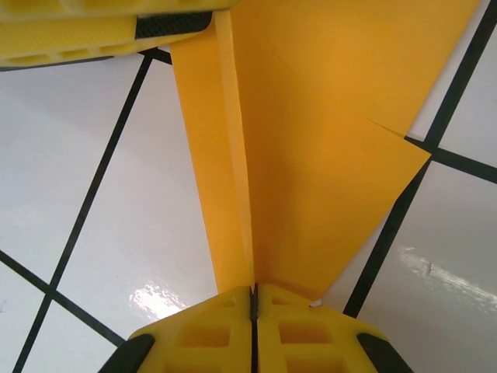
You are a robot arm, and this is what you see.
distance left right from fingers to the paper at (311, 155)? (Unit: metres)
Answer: 0.016 metres right
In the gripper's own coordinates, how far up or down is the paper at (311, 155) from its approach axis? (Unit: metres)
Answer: 0.041 metres up
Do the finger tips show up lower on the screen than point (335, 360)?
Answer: no
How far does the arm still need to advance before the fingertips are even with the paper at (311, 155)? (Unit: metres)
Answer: 0.018 metres
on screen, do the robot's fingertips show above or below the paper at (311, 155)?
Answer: below
